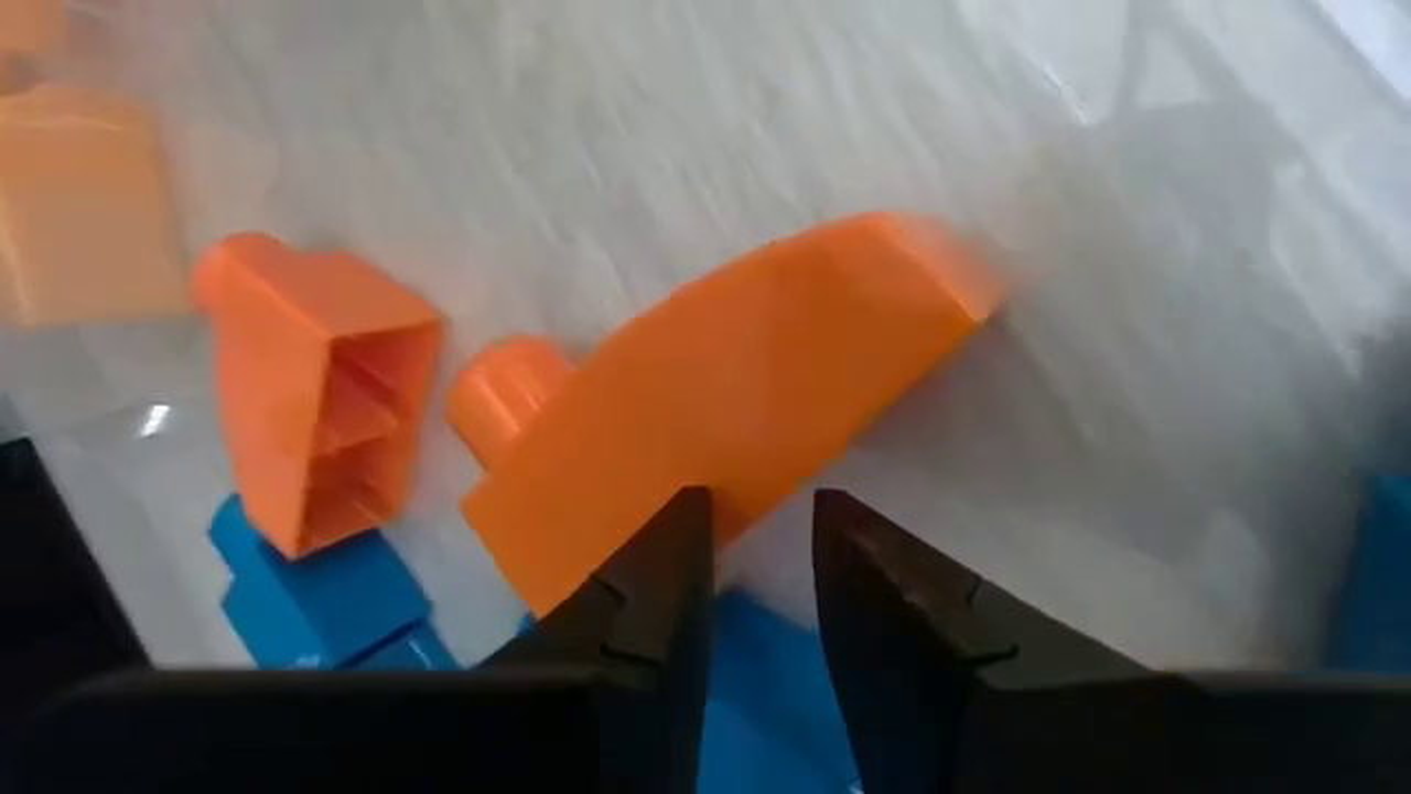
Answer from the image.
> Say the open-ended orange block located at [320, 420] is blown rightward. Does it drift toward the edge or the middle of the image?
the middle
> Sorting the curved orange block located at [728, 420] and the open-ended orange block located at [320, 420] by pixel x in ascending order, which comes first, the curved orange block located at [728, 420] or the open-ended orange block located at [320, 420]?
the open-ended orange block
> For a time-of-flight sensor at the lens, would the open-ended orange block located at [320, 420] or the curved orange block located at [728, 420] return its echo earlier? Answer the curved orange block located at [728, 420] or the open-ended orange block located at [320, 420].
the curved orange block
